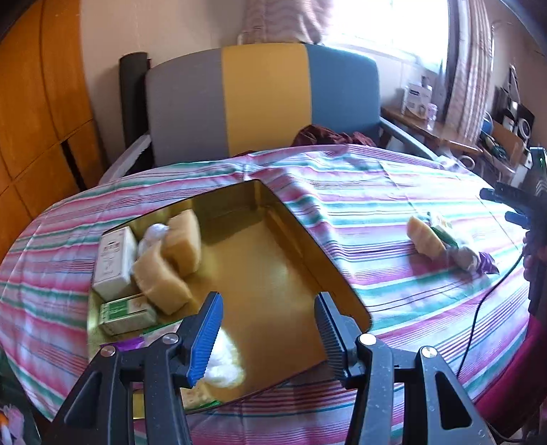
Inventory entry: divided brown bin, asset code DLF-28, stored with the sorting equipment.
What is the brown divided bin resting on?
A colourful striped cloth
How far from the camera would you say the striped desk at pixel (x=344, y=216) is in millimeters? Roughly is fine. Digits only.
363
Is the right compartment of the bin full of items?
No, it is empty.
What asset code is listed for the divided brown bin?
DLF-28
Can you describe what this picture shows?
A brown divided bin sits on a striped cloth, with several small items in its left compartment, a few more items lying to the right, and dark gripper fingers in the foreground.
